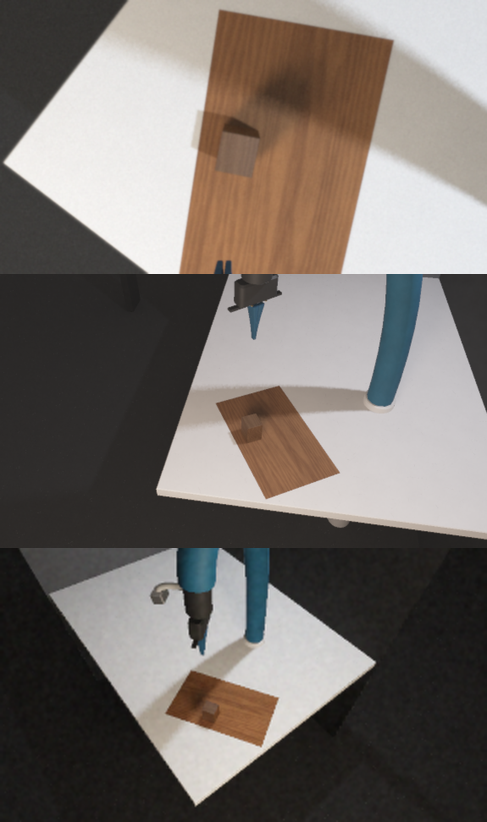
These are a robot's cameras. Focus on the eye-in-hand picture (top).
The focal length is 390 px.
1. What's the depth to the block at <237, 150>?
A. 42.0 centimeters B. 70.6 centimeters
A
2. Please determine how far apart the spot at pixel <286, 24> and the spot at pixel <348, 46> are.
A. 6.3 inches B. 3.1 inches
B
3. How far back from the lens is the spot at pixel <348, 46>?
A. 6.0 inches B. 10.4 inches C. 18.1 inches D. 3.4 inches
C
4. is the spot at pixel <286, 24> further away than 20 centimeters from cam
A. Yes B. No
A
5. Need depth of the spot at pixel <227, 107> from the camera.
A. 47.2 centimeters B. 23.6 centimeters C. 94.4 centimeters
A
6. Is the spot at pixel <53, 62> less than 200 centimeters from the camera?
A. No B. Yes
B
